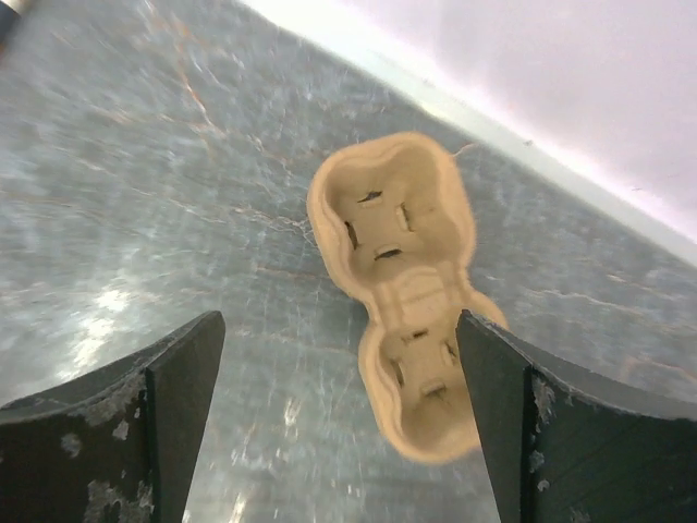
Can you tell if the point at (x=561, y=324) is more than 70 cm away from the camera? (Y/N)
N

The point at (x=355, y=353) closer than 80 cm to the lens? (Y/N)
Y

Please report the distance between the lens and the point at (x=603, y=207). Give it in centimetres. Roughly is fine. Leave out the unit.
38

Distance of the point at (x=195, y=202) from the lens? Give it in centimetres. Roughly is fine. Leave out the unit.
31

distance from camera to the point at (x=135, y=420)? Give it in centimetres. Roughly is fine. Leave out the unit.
9

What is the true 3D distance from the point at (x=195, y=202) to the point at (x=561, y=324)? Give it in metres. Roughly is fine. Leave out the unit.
0.31

